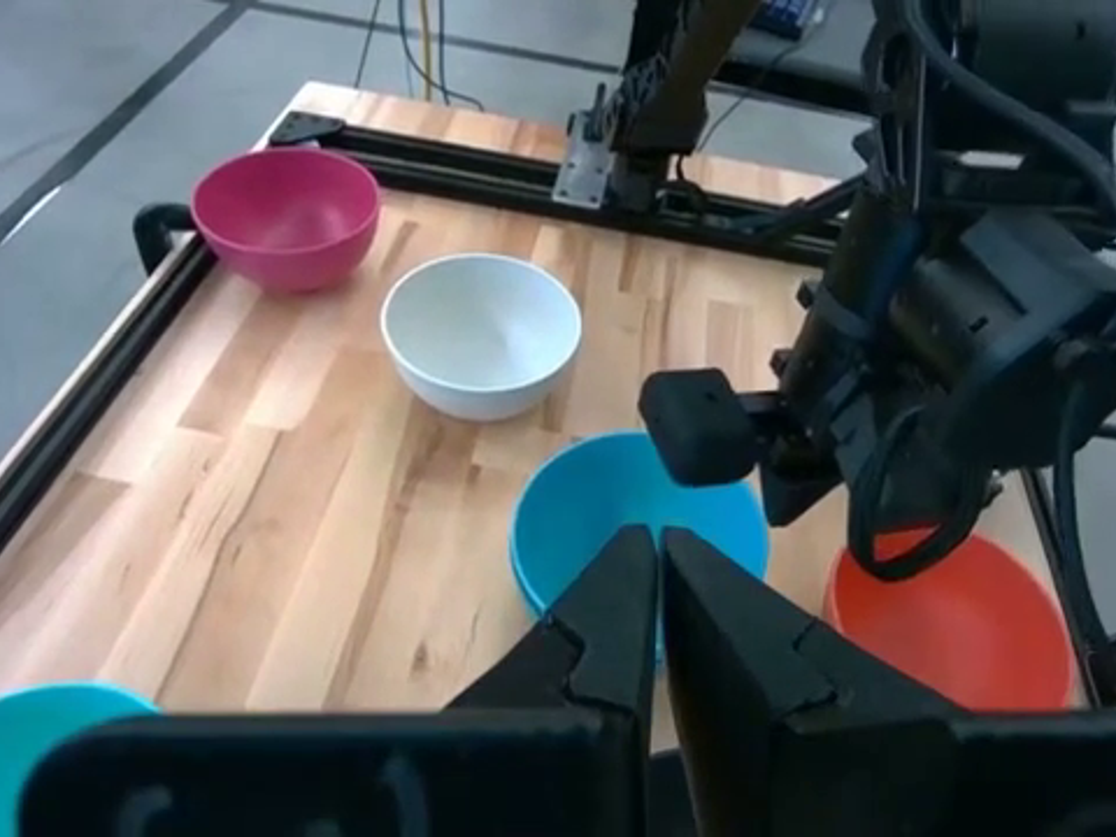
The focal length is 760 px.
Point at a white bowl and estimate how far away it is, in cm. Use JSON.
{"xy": [480, 315], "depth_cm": 62.4}
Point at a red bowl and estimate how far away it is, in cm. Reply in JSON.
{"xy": [284, 208], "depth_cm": 68.4}
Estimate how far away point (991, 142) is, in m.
0.260
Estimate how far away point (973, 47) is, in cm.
24.3
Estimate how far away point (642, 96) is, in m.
0.667
